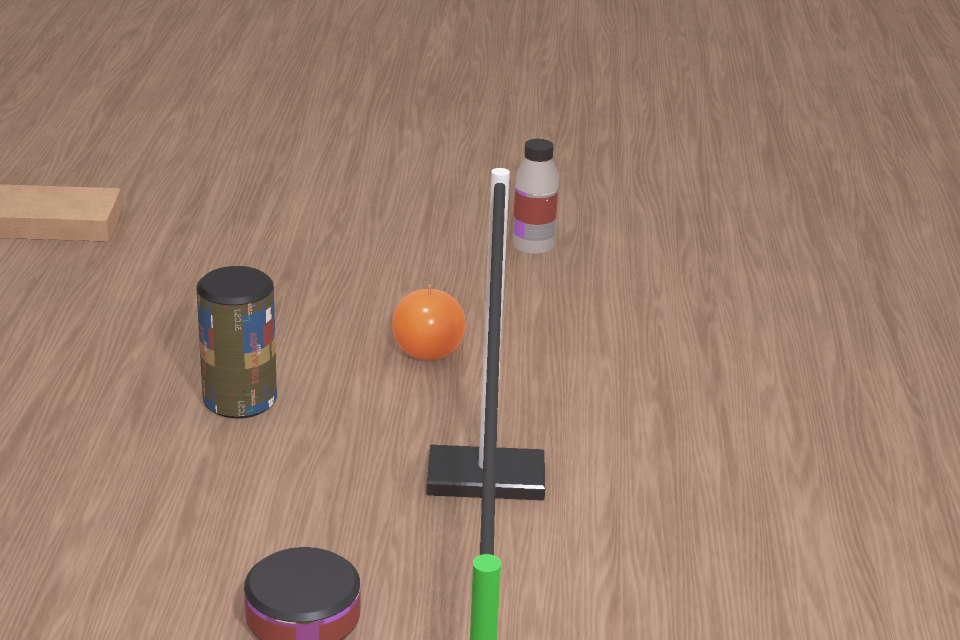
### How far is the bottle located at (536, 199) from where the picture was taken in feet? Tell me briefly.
5.6 ft, roughly.

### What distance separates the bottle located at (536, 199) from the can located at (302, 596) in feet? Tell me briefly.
Just about 2.1 ft.

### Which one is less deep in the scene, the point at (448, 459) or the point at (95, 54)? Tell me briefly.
The point at (448, 459), by the look of it.

